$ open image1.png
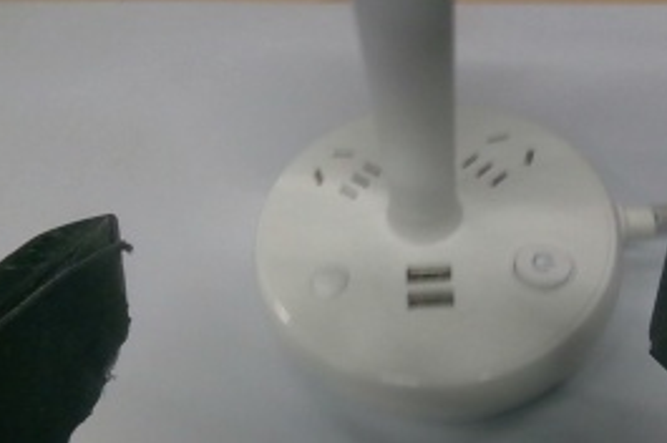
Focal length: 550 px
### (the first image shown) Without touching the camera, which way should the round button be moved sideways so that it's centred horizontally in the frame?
Left.

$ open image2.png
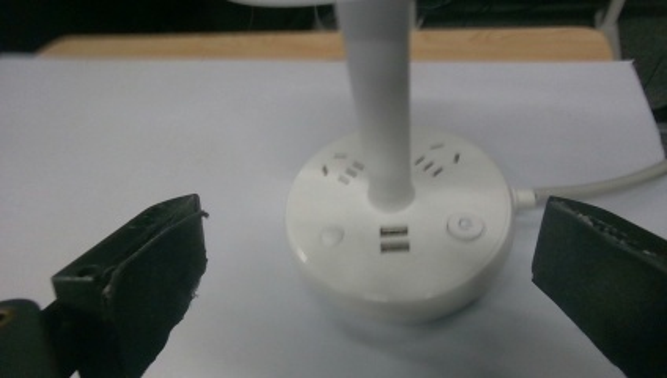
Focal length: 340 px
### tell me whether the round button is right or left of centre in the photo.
Right.

